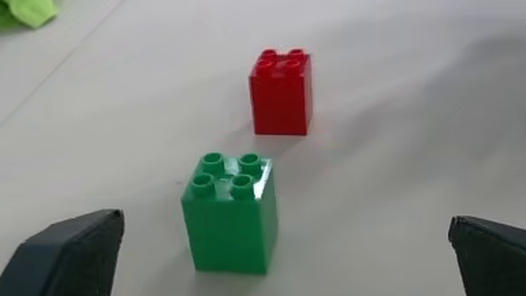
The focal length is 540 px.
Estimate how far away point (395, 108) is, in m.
0.33
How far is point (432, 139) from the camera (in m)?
0.30
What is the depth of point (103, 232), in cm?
8.8
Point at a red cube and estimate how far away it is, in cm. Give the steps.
Pixel: (282, 97)
Edge pixels: (281, 55), (281, 134)
Size in pixels = 134 − 55 = 79 px
True size ≈ 4.7 cm
Depth = focal length × true size ÷ size in pixels = 540 × 4.7 ÷ 79 = 32.1 cm
